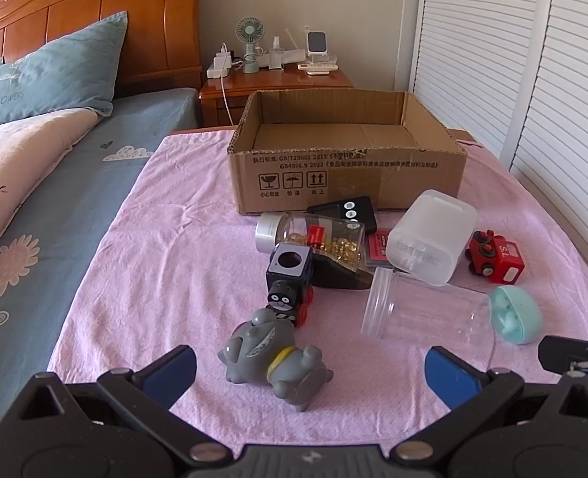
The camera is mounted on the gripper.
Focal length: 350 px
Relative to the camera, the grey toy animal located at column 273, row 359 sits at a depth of 210 millimeters.
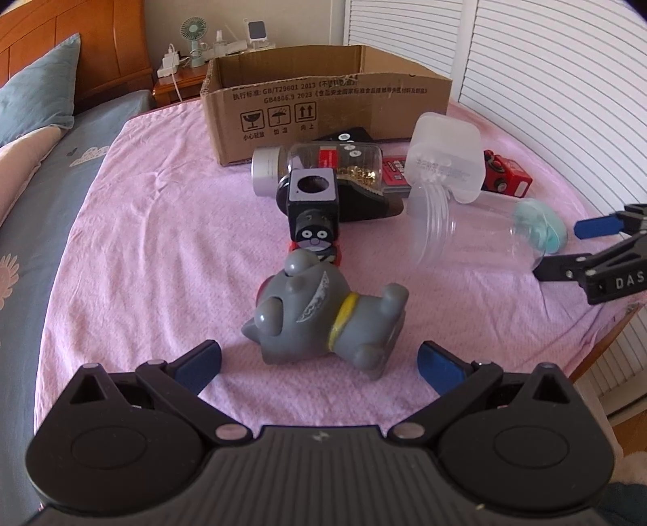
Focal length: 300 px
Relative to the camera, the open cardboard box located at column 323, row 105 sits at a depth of 244 millimeters.
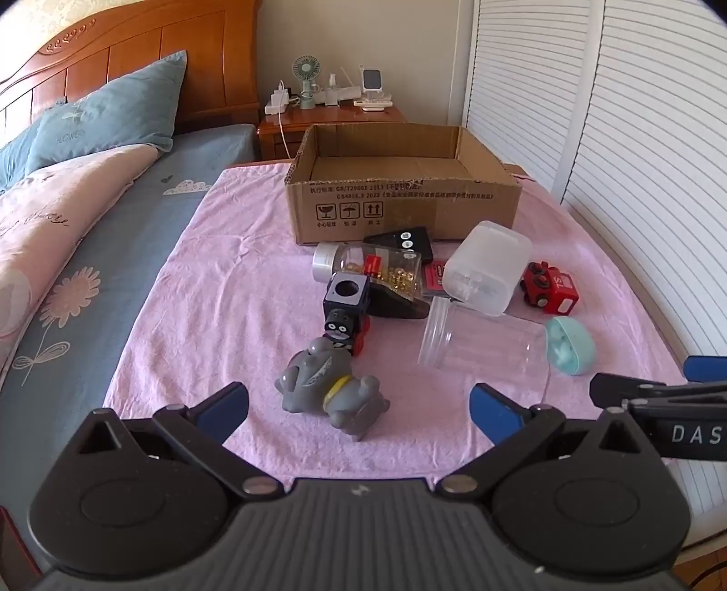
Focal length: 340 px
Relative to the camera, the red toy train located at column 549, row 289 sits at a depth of 286 millimeters.
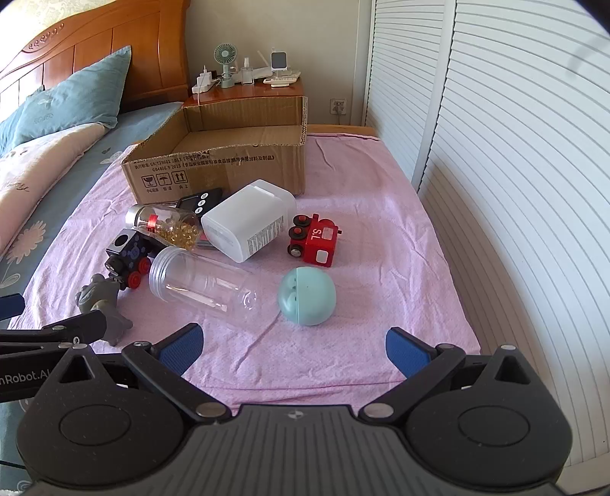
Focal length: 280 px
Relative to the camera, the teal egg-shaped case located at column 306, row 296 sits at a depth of 242 millimeters.
